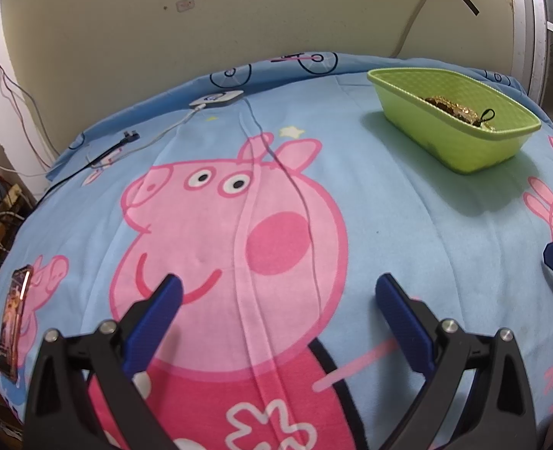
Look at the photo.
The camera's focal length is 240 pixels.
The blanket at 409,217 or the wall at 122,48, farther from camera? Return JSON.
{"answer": "wall"}
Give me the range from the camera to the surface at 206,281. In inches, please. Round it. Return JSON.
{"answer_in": 6}
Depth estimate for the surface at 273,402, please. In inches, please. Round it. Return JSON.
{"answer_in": 4}
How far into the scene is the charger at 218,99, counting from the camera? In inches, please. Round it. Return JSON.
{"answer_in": 14}
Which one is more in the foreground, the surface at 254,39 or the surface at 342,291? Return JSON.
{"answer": "surface at 342,291"}
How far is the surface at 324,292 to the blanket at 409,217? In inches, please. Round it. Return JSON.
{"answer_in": 3}
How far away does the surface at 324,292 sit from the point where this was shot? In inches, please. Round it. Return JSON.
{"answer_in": 5}
